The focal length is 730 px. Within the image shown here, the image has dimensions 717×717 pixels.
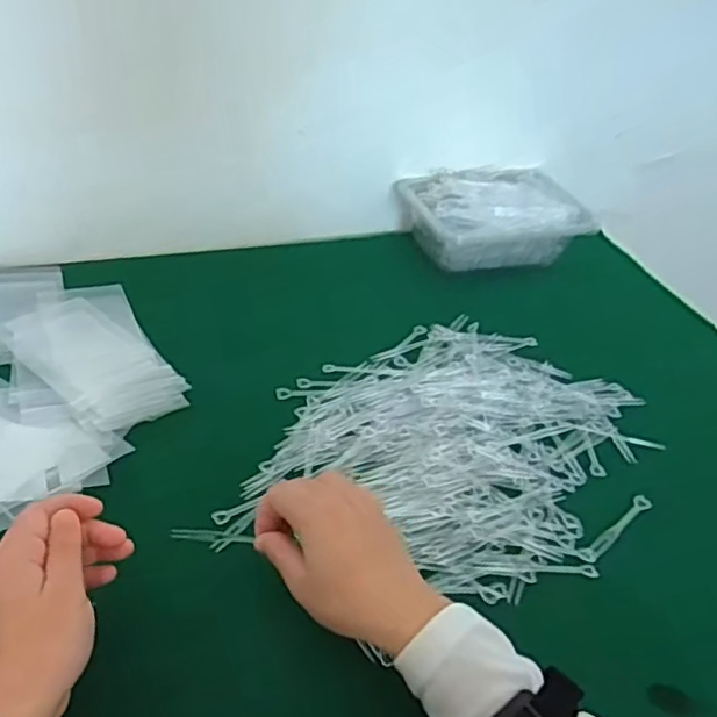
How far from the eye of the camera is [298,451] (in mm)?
558

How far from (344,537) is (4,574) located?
7.32 inches

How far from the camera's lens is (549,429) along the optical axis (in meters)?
0.63

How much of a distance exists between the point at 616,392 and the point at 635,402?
0.02m

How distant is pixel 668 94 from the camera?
118.6cm

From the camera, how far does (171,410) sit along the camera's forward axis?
0.57 meters

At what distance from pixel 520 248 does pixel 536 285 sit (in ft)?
0.15

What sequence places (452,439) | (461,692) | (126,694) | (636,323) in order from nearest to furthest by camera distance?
1. (461,692)
2. (126,694)
3. (452,439)
4. (636,323)

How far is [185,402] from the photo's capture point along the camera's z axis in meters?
0.58

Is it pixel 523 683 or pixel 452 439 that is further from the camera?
pixel 452 439

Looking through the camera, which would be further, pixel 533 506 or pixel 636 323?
pixel 636 323

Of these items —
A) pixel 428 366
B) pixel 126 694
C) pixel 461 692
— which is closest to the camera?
pixel 461 692

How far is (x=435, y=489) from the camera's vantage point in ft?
1.79

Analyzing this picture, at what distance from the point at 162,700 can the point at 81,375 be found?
0.859 ft

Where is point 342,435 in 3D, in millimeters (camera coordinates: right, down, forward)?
(-15, 64, 579)

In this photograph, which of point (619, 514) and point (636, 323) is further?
point (636, 323)

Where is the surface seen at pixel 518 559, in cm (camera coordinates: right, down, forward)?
(10.8, 14.2, 51.4)

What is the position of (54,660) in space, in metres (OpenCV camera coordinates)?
(-0.154, 0.154, 0.334)

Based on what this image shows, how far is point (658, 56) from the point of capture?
118.5 centimetres

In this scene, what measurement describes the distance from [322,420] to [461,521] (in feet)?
0.45

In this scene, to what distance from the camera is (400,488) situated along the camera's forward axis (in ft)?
1.78

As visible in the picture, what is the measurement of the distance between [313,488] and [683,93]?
0.97 meters

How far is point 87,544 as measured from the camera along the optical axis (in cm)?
39.2
